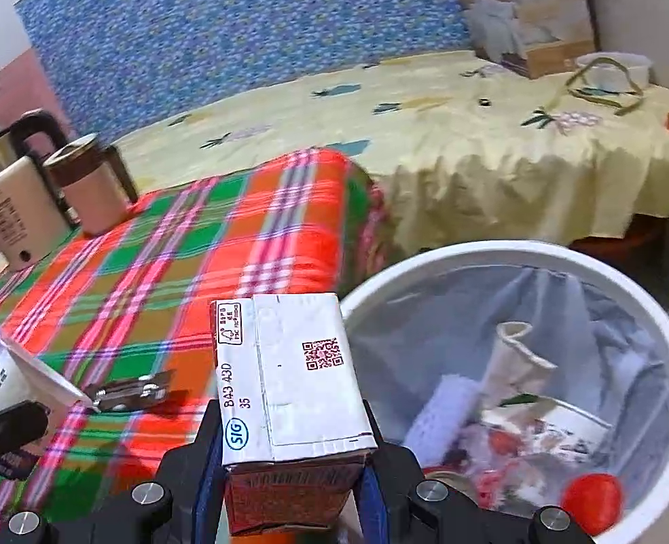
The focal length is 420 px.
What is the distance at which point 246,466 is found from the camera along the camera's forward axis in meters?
0.08

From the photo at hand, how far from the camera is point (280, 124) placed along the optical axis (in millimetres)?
1061

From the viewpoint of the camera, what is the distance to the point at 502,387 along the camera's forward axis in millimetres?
291

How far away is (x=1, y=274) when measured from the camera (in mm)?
556

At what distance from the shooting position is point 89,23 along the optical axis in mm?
1230

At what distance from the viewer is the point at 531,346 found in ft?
1.02

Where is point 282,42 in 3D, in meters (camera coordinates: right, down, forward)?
(-0.164, -0.851, 1.373)

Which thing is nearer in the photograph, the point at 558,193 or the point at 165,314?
the point at 165,314

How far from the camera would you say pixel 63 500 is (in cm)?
19.2

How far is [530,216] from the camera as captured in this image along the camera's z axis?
25.58 inches

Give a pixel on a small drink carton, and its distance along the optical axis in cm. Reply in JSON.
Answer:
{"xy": [287, 383], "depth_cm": 9.4}

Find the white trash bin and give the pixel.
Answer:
[654,335]

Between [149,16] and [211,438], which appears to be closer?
[211,438]

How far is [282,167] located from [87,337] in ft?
1.10

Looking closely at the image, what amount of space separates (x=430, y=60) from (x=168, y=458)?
1525mm

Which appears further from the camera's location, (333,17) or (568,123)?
(333,17)

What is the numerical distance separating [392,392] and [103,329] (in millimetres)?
260

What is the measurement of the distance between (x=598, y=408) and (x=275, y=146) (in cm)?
81.6

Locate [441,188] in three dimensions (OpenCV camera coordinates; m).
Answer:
(0.173, -0.135, 0.651)
